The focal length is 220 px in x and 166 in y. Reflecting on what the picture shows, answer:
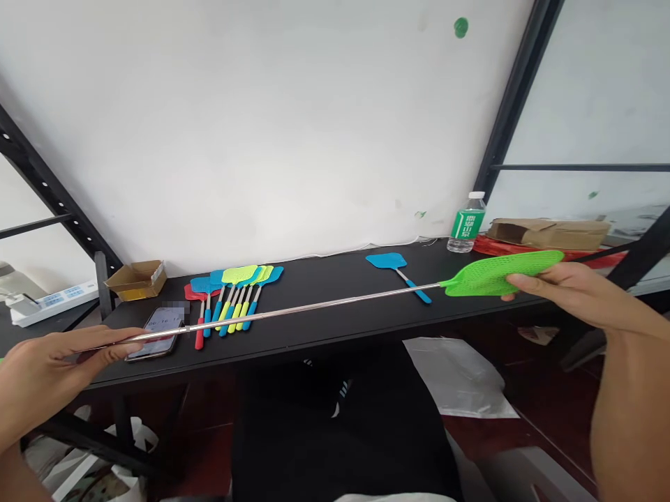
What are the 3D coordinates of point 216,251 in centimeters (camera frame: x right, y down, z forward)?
(-37.8, 0.1, 65.5)

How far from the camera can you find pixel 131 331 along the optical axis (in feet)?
0.67

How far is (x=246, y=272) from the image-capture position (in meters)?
0.62

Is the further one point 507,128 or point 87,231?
point 507,128

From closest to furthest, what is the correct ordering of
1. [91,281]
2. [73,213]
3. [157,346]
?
[157,346] → [73,213] → [91,281]

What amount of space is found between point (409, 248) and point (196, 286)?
71.1 cm

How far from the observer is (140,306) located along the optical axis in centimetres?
48.8

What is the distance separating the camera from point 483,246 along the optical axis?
73.5 centimetres

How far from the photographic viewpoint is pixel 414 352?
1187 mm

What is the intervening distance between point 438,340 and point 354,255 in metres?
0.85

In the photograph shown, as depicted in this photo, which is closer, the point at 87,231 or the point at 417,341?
the point at 87,231

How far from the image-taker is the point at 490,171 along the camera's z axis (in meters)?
0.75

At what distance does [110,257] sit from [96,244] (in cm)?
5.7

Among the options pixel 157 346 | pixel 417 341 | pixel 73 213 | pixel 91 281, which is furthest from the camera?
pixel 417 341

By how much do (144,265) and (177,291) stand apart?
194mm

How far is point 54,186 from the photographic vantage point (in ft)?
1.38

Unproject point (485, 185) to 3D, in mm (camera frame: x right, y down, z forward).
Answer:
(450, -266, 769)

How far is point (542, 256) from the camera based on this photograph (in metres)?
0.27

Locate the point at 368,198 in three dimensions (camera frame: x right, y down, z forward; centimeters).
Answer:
(9.6, -21.7, 71.3)

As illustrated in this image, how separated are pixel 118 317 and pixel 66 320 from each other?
0.534ft

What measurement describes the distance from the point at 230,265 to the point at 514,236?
91.9 cm

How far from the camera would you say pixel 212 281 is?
586mm

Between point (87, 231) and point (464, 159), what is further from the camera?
point (464, 159)
